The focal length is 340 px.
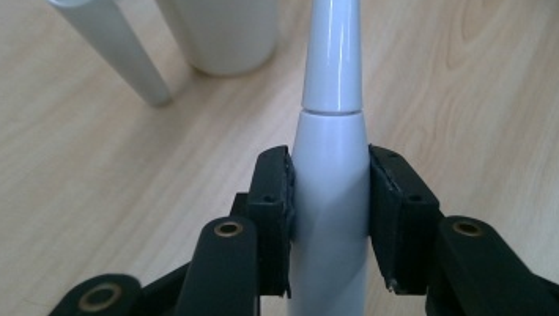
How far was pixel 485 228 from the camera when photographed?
0.069 metres

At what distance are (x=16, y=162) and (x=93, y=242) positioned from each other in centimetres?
7.6

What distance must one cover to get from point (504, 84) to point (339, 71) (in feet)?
0.663

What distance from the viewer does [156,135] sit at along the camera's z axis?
22.4cm

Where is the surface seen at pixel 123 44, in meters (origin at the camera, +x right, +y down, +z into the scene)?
(-0.074, -0.054, 0.164)

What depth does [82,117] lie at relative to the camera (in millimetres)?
229

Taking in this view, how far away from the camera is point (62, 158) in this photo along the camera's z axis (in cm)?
22.0

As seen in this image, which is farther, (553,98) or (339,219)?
(553,98)

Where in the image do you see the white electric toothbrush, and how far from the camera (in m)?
(331, 203), 0.091 m

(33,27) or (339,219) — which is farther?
(33,27)

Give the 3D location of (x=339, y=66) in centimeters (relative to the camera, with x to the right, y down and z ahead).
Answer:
(1.6, -2.4, 8.9)

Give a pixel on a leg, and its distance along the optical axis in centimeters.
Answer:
(95, 21), 14.5 centimeters

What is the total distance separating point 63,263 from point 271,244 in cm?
17.7

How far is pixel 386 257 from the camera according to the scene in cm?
8.3

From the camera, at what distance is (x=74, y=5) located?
0.134 m

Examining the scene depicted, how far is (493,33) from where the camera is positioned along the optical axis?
0.802ft

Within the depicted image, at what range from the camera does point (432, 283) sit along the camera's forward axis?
74 millimetres

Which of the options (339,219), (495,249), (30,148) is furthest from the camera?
(30,148)

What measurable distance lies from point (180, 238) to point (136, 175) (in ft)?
0.162
